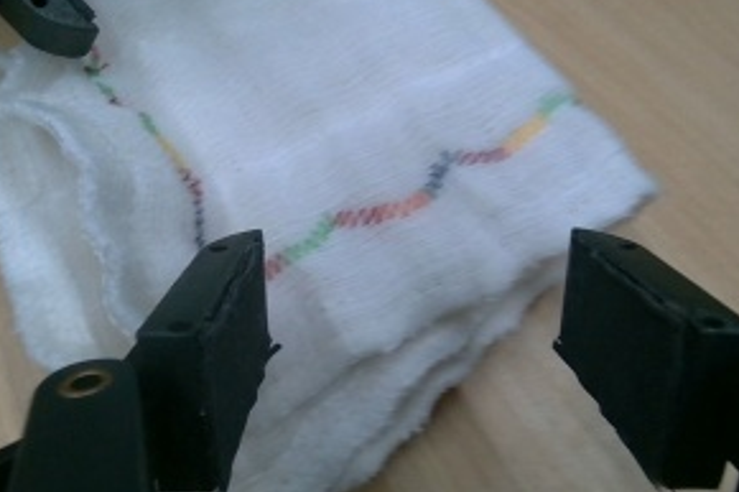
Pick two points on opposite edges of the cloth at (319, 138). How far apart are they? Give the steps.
Actual size ≈ 14.2 cm
Edge pixels: (47, 365), (482, 3)
Apparent size = √((482 - 47)² + (365 - 3)²) = 566 px
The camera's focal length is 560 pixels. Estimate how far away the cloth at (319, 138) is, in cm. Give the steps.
Distance from the camera = focal length × actual size / apparent size = 560 × 14.2 / 566 = 14.0 cm
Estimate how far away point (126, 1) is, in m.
0.158
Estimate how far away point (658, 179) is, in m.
0.162
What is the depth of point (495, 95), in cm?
14.6
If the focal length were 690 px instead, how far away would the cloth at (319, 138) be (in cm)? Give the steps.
Distance from the camera = focal length × actual size / apparent size = 690 × 14.2 / 566 = 17.3 cm
